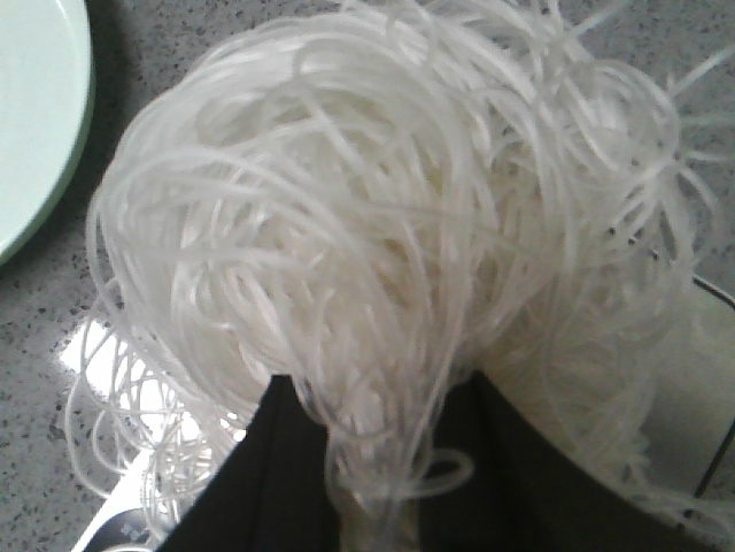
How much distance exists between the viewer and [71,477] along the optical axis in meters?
0.198

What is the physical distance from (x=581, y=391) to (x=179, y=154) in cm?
10.3

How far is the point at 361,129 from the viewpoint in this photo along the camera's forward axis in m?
0.115

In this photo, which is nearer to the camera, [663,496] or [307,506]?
[307,506]

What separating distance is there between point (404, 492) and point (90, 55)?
0.188m

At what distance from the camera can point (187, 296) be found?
4.92 inches

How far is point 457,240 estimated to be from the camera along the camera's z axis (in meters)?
0.110

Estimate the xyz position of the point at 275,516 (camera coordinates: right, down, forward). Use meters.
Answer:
(-0.012, 0.034, 0.076)

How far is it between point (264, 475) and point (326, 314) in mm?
35

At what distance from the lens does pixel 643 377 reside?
0.510 ft

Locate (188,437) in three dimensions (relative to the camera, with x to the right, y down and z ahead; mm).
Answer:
(-55, 55, 178)

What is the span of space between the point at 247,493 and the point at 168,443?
117 mm

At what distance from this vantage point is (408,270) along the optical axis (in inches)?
4.32

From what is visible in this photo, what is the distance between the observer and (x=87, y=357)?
0.204 metres

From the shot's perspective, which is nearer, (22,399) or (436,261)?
(436,261)

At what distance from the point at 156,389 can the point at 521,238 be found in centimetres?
14.0

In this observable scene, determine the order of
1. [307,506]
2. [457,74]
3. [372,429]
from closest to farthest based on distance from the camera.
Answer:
[307,506] → [372,429] → [457,74]

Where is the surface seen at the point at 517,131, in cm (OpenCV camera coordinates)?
(3.2, -2.8, 11.9)

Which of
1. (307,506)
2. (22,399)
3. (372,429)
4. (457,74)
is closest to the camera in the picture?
(307,506)

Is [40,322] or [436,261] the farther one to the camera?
[40,322]

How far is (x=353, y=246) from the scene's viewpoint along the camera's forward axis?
0.361 feet

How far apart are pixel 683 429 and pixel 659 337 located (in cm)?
2.8

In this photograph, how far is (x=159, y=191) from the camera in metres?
0.122
